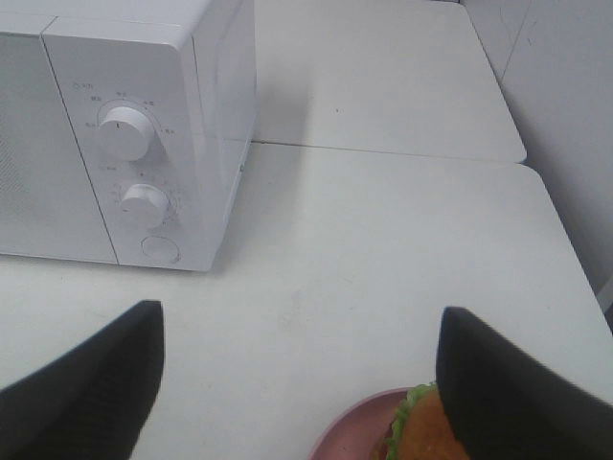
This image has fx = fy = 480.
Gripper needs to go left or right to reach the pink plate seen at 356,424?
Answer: Right.
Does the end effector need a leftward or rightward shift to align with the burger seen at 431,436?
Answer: Right.
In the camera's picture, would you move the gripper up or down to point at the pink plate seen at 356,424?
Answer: Down.
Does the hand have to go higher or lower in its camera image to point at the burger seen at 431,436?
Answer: Down.
